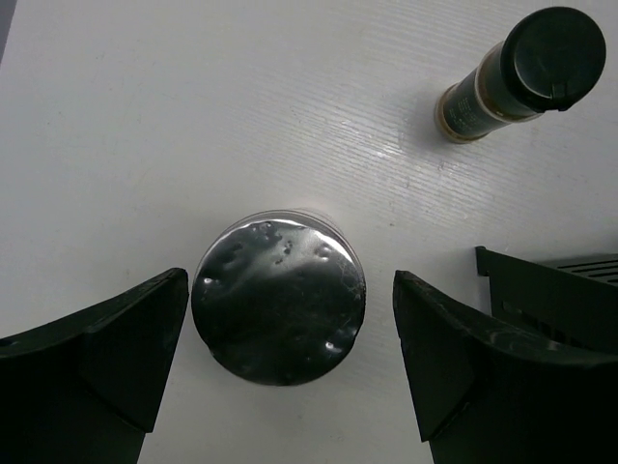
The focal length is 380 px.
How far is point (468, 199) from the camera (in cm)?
26.2
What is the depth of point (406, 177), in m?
0.263
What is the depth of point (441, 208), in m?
0.263
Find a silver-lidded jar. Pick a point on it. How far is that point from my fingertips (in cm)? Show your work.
Where the fingertips would meet: at (288, 278), depth ≈ 14.9 cm
Silver-lidded jar: at (277, 297), depth ≈ 12.7 cm
Forward = object depth − fingertip depth = 12.7 − 14.9 = -2.2 cm
Right of the fingertips ≈ -0.3 cm
Down from the fingertips ≈ 0.4 cm
Total distance = √(forward² + right² + down²) = √((-2.2)² + (-0.3)² + 0.4²) = 2.3 cm
